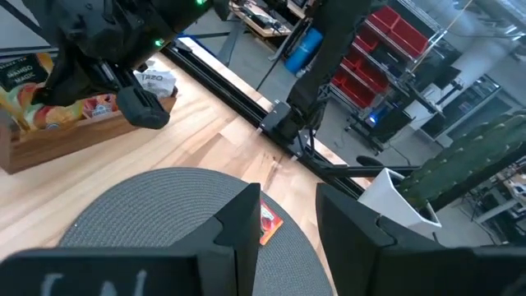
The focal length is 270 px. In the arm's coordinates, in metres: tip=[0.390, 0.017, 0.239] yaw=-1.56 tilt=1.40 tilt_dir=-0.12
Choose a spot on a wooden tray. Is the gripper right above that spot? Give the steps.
Wooden tray: pixel (28, 149)
Going straight down, the gripper lands: below the image
Gap right in the image: about -0.171 m
Gap up in the image: about 0.153 m
Image right, in the arm's axes = (cos(yaw), sin(yaw)) = (cos(-1.56), sin(-1.56)) = (0.011, -1.000)
Image up, in the arm's axes = (-sin(yaw), cos(yaw)) = (1.000, 0.011)
Move = gap right * image right + gap up * image up = -0.171 * (0.011, -1.000) + 0.153 * (1.000, 0.011) = (0.151, 0.173) m
Goal = tip + move = (0.390, 0.017) + (0.151, 0.173) = (0.541, 0.190) m
Distance to move = sqrt(0.151^2 + 0.173^2) = 0.230 m
Lined up (within 0.02 m)? 0.230 >= 0.02, so no
